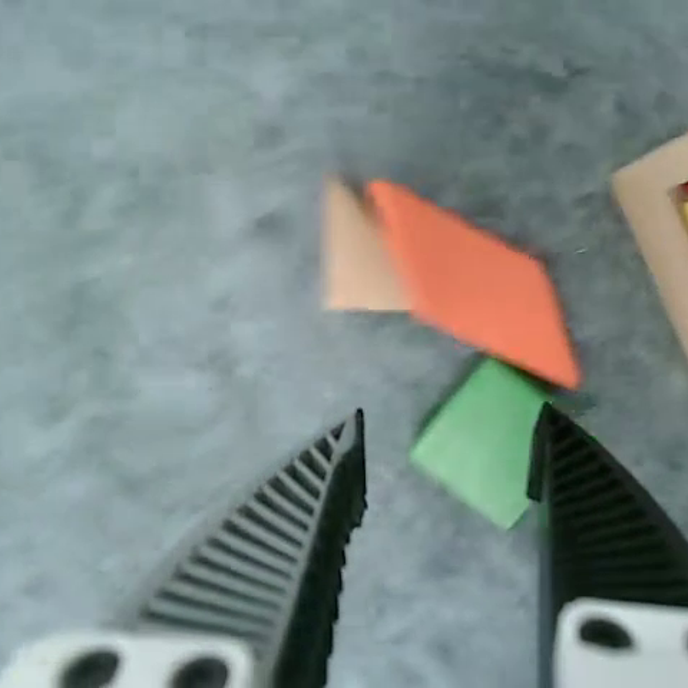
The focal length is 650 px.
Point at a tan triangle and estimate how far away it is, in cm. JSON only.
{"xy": [359, 273], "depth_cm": 16.0}
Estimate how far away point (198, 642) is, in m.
0.072
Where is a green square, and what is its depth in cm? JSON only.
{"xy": [473, 445], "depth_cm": 16.2}
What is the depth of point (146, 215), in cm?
15.7
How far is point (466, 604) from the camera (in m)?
0.184
